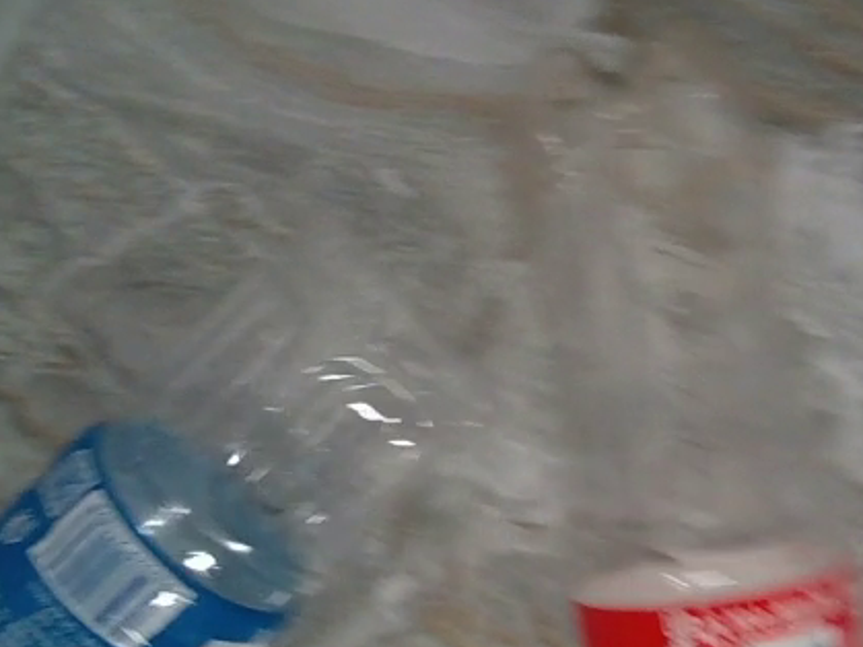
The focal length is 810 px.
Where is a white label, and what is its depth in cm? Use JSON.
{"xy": [91, 559], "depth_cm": 16.7}
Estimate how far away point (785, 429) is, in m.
0.21
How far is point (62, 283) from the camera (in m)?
0.23
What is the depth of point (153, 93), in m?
0.23
